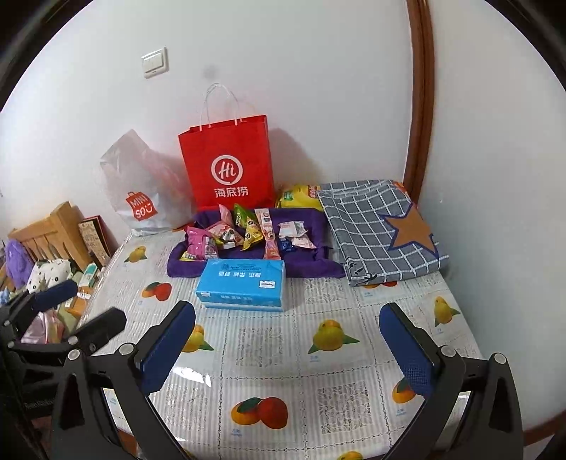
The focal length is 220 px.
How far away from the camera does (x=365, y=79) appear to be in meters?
0.475

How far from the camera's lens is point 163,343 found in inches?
2.89

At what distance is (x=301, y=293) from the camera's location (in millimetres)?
414

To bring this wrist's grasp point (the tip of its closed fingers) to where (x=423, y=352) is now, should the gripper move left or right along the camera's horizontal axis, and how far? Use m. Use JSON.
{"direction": "right", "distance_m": 0.052}

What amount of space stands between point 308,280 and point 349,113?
488 mm

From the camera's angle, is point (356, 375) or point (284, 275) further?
point (284, 275)

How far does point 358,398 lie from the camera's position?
0.249 meters

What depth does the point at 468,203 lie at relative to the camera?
1.352ft

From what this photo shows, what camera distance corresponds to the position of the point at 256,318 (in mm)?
374

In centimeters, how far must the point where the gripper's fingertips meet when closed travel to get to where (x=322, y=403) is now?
24.0

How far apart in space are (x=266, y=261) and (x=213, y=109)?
0.466 meters

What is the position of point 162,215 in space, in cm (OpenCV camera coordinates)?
(-35.7, -7.2, 54.8)

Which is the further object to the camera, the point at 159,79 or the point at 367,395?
the point at 159,79

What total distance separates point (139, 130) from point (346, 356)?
0.819m

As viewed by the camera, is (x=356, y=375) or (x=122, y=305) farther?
(x=122, y=305)

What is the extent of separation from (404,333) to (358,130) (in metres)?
0.647

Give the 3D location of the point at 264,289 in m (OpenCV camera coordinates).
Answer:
(-0.038, 0.081, 0.355)

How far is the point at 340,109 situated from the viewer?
0.541 metres

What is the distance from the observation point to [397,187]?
0.574 meters

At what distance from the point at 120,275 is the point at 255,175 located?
0.459m

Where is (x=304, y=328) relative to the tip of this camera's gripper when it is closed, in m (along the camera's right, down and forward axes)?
(0.029, 0.115, 0.226)

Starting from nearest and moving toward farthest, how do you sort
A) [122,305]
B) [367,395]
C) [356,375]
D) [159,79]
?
1. [367,395]
2. [356,375]
3. [122,305]
4. [159,79]

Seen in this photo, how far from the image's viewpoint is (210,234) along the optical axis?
0.486 meters

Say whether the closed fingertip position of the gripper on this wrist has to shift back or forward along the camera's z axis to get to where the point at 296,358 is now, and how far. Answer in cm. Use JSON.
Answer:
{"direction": "forward", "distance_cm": 17.9}

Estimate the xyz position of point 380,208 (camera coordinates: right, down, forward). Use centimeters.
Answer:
(25.5, -8.9, 55.9)

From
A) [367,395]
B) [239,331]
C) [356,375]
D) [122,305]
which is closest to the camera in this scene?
[367,395]

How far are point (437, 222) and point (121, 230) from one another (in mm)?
1216
